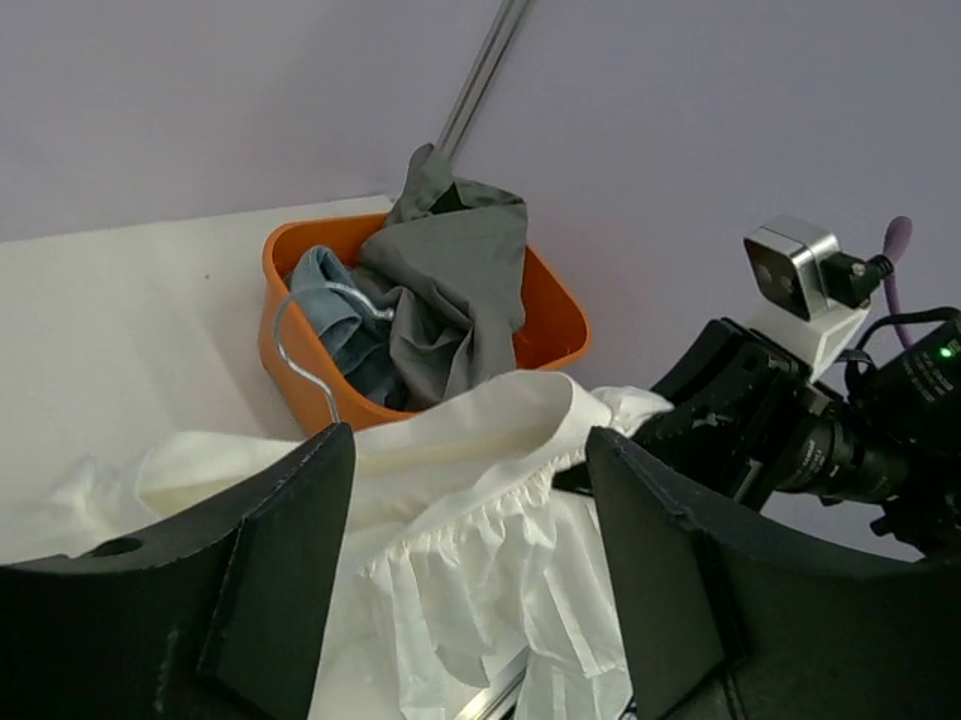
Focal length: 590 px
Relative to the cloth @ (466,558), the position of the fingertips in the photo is higher.
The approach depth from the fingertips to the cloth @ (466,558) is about 3.5 cm.
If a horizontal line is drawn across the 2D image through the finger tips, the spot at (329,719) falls below it.
